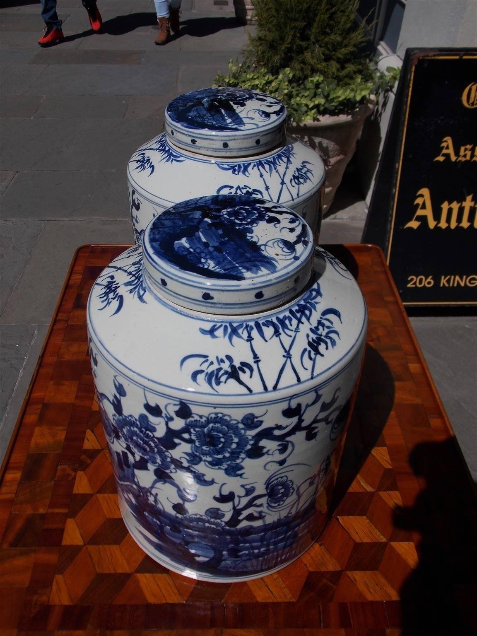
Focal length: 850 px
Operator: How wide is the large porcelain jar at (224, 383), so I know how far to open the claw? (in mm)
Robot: 252mm
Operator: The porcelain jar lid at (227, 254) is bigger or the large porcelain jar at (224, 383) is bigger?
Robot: the large porcelain jar
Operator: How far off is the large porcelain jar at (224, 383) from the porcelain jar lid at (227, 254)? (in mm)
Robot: 124mm
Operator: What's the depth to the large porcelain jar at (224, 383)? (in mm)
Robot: 778mm
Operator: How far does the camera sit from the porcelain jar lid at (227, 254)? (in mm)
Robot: 810mm
